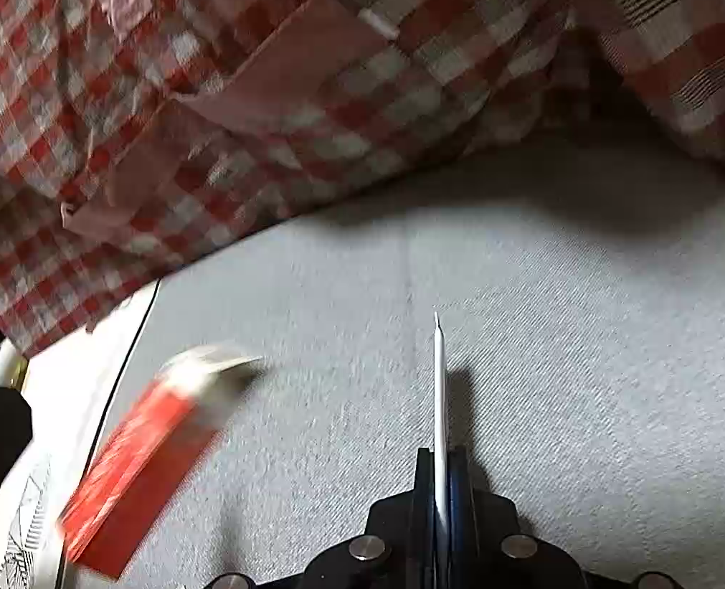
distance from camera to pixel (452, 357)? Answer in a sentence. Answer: The z-distance from the camera to pixel (452, 357) is 16.0 centimeters.
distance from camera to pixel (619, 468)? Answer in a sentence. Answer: The z-distance from the camera to pixel (619, 468) is 10.3 centimeters.
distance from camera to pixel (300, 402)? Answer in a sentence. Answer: The z-distance from the camera to pixel (300, 402) is 17.4 centimeters.
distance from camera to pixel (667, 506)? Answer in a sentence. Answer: The z-distance from the camera to pixel (667, 506) is 8.8 centimeters.
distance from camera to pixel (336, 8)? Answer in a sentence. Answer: The z-distance from the camera to pixel (336, 8) is 14.3 centimeters.
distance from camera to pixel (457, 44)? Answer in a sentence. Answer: The z-distance from the camera to pixel (457, 44) is 16.7 centimeters.
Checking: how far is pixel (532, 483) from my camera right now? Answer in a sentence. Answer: From where the picture was taken, pixel (532, 483) is about 11.2 centimeters away.
